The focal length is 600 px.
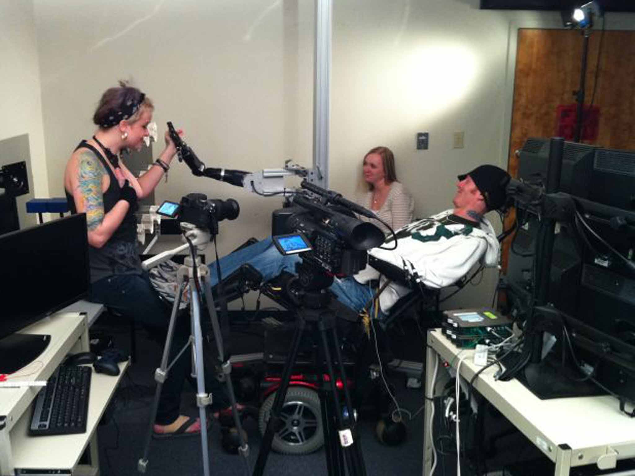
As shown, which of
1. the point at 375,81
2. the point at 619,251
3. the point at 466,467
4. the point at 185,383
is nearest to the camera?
the point at 619,251

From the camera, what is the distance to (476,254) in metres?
2.60

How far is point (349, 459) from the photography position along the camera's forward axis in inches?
72.6

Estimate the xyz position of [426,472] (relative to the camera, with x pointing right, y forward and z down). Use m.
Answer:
(0.39, 2.15, 0.83)

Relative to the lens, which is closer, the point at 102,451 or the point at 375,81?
the point at 102,451

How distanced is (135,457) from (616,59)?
3.73 m

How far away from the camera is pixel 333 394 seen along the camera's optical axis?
1.79 m

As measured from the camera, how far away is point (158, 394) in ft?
7.17

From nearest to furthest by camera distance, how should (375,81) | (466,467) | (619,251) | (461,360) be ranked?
(619,251), (461,360), (466,467), (375,81)

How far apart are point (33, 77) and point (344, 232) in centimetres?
274

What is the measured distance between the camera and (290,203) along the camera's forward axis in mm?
2889

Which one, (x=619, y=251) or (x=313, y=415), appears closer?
(x=619, y=251)

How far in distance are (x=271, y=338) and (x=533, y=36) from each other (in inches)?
105

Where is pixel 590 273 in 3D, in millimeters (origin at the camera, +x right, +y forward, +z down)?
(724, 1602, 95)

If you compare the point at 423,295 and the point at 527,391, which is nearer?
the point at 527,391

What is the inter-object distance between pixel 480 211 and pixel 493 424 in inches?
38.0

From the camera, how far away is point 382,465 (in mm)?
2447

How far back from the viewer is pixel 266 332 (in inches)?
107

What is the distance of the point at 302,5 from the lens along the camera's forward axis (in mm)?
3684

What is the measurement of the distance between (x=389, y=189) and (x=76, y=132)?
196 centimetres

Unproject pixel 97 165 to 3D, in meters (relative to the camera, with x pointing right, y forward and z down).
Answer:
(-0.85, 2.34, -0.28)

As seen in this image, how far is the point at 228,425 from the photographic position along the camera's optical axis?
101 inches

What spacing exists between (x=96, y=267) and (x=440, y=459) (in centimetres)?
156
